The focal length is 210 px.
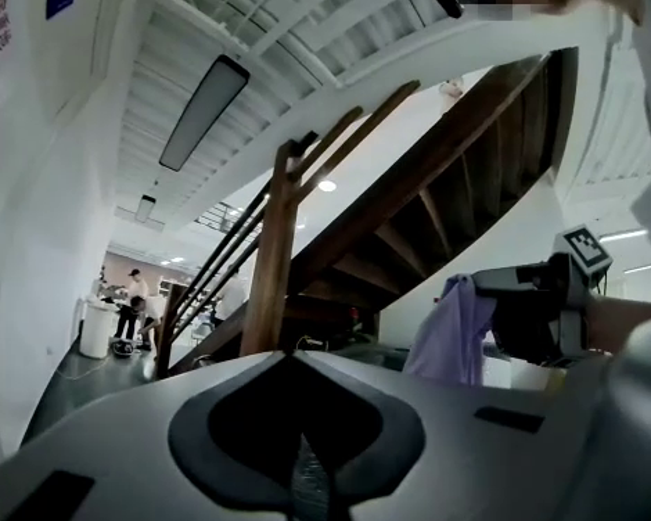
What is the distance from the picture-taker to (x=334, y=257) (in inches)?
40.59

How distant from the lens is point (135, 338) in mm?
2669

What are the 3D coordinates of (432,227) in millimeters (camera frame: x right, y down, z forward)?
(665, -193, 1253)

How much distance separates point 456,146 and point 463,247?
122.8cm

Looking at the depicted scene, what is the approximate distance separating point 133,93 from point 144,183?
1.631 meters

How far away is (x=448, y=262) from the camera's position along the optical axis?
1.797 meters

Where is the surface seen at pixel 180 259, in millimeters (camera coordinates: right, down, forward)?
(-4165, 12, 5167)

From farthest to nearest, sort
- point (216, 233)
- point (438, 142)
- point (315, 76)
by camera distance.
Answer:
point (216, 233), point (315, 76), point (438, 142)

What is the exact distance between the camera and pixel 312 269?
3.588 ft

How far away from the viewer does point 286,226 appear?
3.922 ft

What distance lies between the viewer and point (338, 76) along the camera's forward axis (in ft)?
3.303

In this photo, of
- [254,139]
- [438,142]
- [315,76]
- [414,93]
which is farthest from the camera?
[254,139]

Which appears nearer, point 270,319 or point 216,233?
point 270,319

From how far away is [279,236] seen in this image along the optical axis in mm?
1151

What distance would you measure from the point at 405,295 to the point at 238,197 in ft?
13.043

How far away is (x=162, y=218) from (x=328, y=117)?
3860mm

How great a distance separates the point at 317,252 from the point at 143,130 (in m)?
2.038

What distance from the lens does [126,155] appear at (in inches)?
62.04

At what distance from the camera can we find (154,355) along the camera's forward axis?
2.627 meters

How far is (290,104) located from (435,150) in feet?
3.489

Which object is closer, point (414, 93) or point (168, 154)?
point (414, 93)

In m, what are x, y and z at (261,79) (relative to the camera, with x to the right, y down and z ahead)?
(-0.375, -1.200, 1.064)

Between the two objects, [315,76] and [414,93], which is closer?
[414,93]
